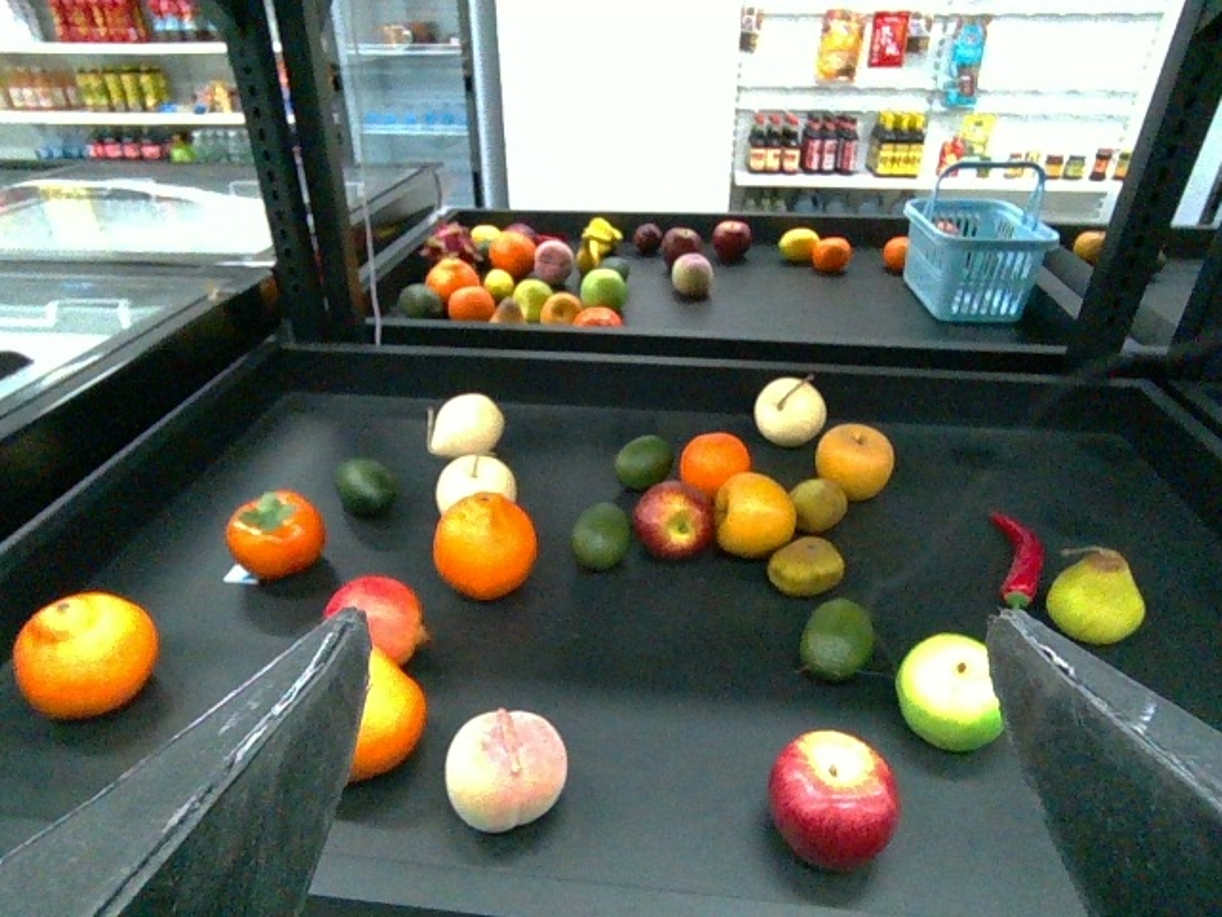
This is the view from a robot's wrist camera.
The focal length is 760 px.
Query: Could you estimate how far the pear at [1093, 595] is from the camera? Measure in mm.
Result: Roughly 695 millimetres.
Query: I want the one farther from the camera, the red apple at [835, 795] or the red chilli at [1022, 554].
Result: The red chilli.
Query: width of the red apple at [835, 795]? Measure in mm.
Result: Roughly 82 millimetres.
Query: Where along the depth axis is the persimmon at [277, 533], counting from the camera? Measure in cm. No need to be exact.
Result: Roughly 73 centimetres.
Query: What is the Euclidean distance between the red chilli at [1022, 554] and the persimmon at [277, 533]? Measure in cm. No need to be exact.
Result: Roughly 76 centimetres.
